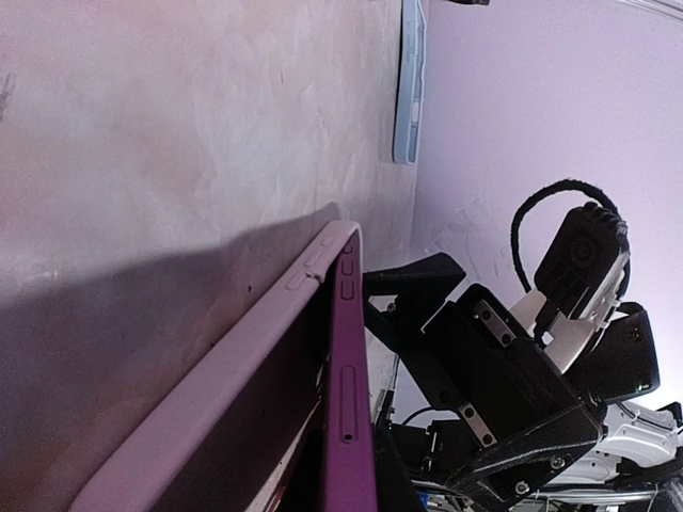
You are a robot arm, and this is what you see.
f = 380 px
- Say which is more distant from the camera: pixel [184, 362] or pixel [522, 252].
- pixel [522, 252]
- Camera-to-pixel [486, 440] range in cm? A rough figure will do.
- 18 cm
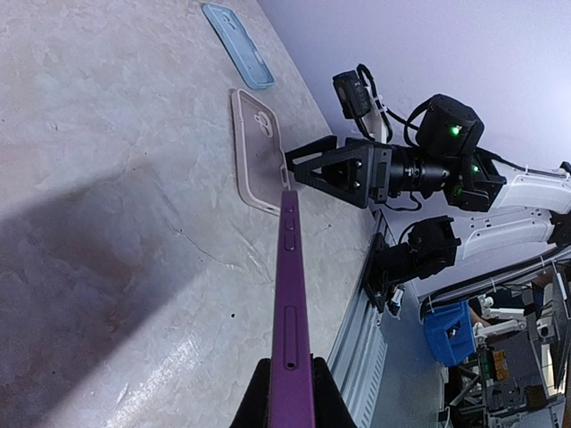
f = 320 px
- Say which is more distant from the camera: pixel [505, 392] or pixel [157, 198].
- pixel [505, 392]
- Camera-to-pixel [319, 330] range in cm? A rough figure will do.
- 33 cm
